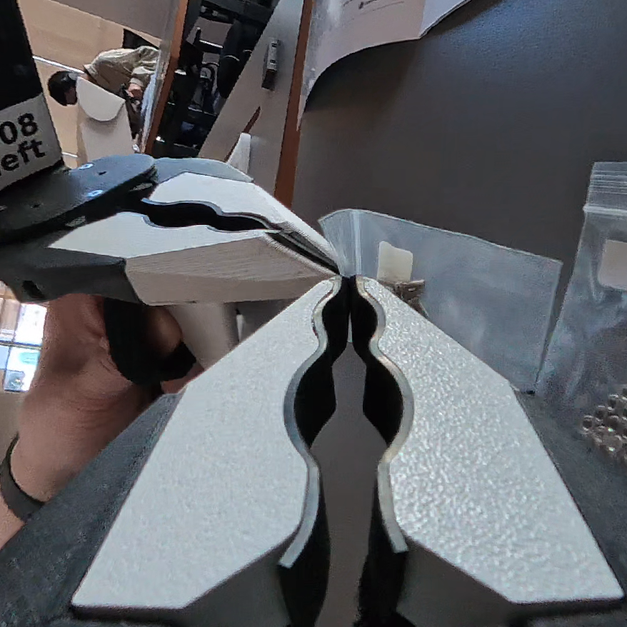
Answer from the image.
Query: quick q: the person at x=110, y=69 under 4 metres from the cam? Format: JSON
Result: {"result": true}
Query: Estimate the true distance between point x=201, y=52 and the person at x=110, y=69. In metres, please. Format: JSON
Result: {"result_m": 0.945}
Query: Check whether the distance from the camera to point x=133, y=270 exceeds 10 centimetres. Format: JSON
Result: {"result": true}
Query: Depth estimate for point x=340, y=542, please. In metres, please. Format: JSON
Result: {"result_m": 0.226}
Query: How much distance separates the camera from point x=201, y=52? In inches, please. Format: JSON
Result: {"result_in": 98.1}
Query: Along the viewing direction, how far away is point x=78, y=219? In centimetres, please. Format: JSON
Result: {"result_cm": 21.6}
